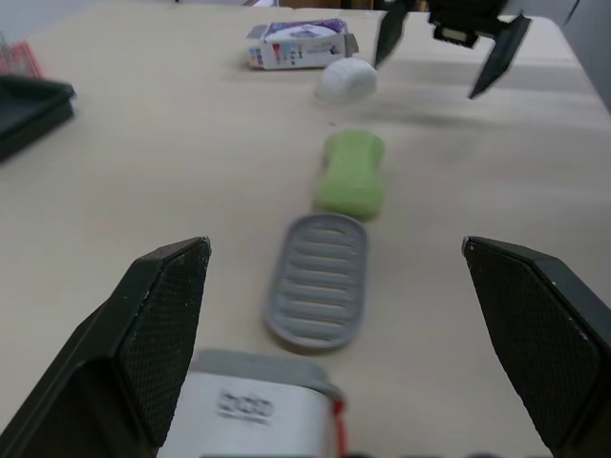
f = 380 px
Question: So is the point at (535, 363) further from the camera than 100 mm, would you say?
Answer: Nope

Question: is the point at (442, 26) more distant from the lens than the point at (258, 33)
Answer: Nope

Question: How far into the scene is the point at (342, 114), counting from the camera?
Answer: 392 mm

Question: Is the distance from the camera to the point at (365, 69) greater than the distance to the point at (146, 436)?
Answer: Yep

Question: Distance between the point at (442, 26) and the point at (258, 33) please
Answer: 219 mm

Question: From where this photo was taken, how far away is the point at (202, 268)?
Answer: 98 mm

